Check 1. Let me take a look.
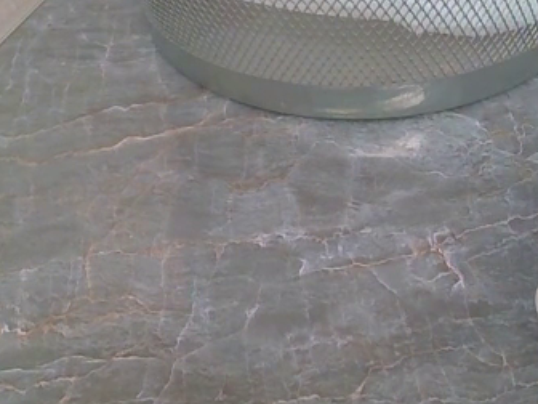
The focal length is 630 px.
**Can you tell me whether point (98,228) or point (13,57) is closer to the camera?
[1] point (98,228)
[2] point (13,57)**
1

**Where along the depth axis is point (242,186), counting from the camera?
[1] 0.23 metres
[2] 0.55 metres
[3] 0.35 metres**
1

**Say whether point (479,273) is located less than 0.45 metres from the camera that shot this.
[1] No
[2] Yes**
2

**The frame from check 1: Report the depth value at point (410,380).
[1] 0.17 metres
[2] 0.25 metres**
1

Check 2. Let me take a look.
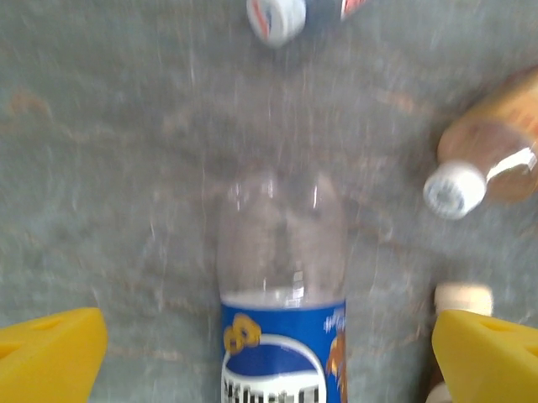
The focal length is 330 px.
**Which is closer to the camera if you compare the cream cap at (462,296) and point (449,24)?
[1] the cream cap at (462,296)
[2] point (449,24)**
1

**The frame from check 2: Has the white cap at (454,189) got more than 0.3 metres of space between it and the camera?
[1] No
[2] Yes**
1

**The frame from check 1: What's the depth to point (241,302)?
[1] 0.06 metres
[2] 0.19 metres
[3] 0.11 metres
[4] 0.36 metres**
2

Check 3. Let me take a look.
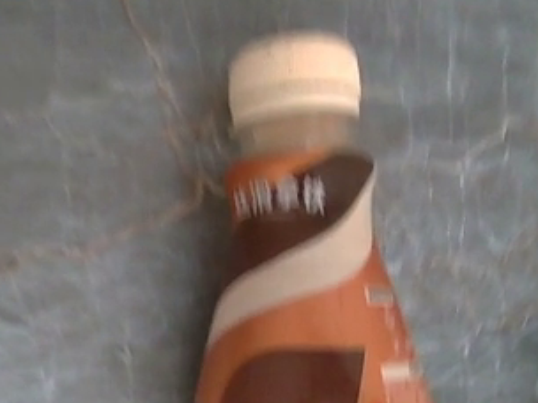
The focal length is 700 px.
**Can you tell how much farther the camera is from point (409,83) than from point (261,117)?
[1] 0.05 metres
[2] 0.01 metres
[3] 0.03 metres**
1

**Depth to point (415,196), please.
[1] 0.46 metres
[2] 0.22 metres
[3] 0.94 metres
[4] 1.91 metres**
2

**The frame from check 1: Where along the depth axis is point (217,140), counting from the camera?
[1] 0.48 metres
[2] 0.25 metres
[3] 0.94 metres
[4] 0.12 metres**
2

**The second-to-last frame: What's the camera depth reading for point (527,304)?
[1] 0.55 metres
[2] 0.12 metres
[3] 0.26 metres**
3

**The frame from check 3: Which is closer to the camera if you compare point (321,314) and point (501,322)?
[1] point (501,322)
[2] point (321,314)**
2

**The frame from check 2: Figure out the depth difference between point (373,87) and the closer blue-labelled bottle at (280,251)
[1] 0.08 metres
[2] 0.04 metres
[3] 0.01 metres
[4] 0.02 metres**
2

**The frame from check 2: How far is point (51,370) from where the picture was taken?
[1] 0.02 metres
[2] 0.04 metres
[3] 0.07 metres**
3

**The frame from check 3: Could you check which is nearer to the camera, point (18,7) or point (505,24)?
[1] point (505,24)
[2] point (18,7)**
2

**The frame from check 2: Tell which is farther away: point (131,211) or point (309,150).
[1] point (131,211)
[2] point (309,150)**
2

